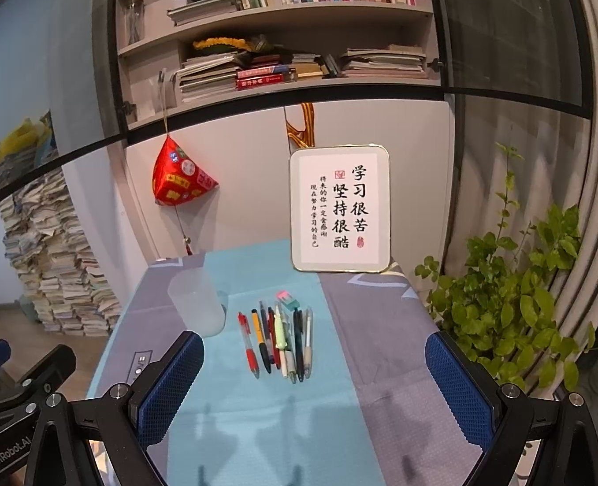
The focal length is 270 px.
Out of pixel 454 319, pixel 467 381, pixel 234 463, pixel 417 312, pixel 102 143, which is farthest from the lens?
pixel 102 143

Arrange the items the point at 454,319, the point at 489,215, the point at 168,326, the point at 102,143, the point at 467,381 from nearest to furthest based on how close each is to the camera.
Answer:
the point at 467,381 → the point at 168,326 → the point at 454,319 → the point at 102,143 → the point at 489,215

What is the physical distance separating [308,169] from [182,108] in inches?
18.64

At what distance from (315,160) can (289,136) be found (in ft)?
0.89

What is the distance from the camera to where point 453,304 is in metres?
0.49

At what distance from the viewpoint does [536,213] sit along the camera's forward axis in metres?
0.49

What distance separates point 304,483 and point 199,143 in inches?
31.41

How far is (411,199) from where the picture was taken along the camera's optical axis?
846mm

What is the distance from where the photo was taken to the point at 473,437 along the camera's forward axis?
55 mm

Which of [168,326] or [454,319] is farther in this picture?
[454,319]

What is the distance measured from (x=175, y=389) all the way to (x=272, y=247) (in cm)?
55.7

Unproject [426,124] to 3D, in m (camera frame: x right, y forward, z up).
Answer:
(0.388, 0.720, 0.372)

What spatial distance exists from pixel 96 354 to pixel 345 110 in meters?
1.50

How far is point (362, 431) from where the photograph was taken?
0.25 metres

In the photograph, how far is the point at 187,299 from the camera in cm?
37.1

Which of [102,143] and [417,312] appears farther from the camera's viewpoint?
[102,143]

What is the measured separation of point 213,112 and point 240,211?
31.6cm

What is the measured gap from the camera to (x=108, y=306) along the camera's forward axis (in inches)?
39.66

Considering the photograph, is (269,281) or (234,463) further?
(269,281)

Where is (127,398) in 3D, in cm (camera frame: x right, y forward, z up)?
(-5.4, 6.1, -4.6)

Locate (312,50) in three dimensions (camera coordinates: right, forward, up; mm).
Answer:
(36, 794, 693)

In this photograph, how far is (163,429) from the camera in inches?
2.61

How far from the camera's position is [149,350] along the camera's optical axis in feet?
1.27
